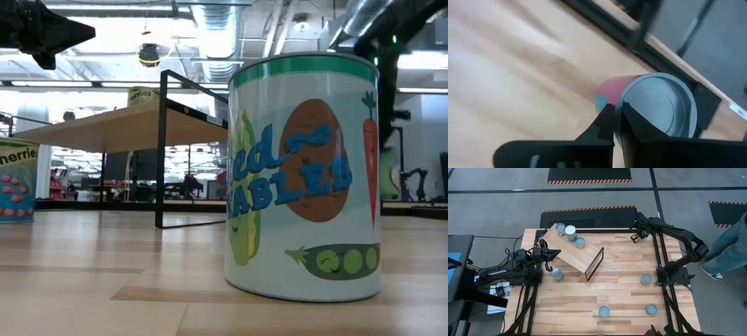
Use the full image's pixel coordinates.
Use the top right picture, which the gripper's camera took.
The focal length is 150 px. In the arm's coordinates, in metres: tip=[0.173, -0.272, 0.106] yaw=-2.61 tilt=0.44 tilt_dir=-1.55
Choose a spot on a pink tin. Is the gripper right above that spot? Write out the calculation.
Pink tin: at (653, 107)
Going straight down, the gripper lands at: (589, 99)
Error right in the image ~ 0.034 m
Error up in the image ~ 0.001 m
Image right, in the arm's axes = (cos(yaw), sin(yaw)) = (cos(-2.61), sin(-2.61)) = (-0.862, -0.507)
Image up, in the arm's axes = (-sin(yaw), cos(yaw)) = (0.507, -0.862)
Move = error right * image right + error up * image up = 0.034 * (-0.862, -0.507) + 0.001 * (0.507, -0.862) = (-0.029, -0.018) m
Target = tip + move = (0.173, -0.272) + (-0.029, -0.018) = (0.144, -0.290) m
Length of the move = sqrt((-0.029)**2 + (-0.018)**2) = 0.034 m
Lined up (within 0.02 m)? 0.034 >= 0.02, so no
